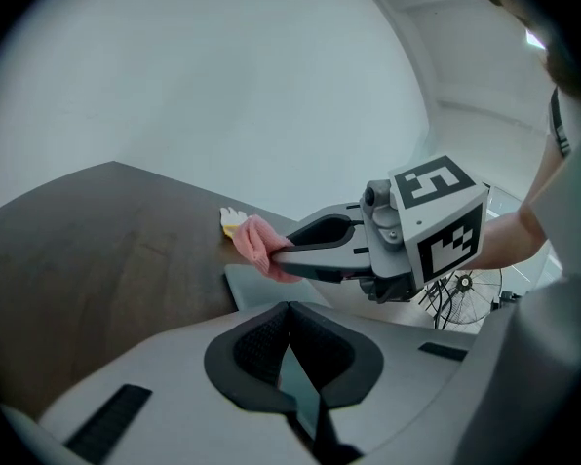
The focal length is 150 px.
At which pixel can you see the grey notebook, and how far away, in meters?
(266,288), 0.206 meters

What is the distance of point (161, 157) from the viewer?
15.57 inches

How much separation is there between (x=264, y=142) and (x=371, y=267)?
63.8cm

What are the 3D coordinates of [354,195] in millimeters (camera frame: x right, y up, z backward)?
(472, 274, -1024)

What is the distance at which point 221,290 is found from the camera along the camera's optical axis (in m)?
0.175

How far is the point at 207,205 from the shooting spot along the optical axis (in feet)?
1.316

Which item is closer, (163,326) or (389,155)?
(163,326)

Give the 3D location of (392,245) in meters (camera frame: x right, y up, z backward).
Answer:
(0.081, -0.010, -0.104)

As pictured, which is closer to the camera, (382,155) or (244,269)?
(244,269)

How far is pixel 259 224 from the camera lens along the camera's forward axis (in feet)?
0.486

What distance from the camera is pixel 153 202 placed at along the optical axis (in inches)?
10.12

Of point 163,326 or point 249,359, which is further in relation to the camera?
point 163,326

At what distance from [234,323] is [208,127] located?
631mm

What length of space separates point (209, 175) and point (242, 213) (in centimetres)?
23.1

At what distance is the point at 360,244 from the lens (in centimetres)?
12.7

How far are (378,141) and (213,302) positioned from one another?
1.314m

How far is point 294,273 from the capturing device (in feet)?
0.491

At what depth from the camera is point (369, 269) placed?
112 millimetres
